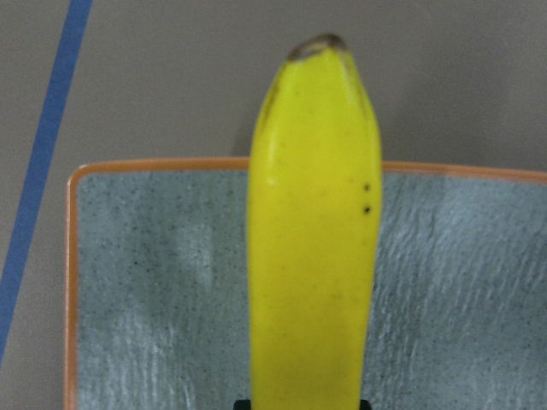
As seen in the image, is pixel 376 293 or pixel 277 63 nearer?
pixel 376 293

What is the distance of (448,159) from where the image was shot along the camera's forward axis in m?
0.197

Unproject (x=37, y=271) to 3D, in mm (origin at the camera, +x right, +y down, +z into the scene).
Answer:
(-118, 32, 198)

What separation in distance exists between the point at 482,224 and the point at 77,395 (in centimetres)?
16.3

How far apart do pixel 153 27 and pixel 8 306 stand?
6.15 inches

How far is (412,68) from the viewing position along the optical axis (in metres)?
0.193

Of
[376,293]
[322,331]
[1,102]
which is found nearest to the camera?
[322,331]

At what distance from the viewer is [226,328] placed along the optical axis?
157 mm

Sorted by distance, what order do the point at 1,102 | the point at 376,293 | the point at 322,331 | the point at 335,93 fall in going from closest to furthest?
the point at 335,93
the point at 322,331
the point at 376,293
the point at 1,102

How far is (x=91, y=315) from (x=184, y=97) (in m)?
0.107

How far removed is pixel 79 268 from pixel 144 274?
2.2 cm

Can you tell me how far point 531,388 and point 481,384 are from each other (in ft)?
0.060

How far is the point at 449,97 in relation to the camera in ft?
0.639

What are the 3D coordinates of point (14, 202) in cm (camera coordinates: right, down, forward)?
(-12.8, -0.2, 19.5)

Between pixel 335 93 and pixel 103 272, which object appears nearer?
pixel 335 93

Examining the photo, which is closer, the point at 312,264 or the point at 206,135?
the point at 312,264

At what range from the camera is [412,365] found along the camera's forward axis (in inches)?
6.52

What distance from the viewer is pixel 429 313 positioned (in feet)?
0.521

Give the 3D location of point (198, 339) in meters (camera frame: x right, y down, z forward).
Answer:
(-0.029, 0.052, 0.156)

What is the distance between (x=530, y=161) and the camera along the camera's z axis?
198 mm

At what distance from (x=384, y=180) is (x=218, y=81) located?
9.8 centimetres

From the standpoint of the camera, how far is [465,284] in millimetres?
154

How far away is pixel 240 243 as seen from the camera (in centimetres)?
15.0
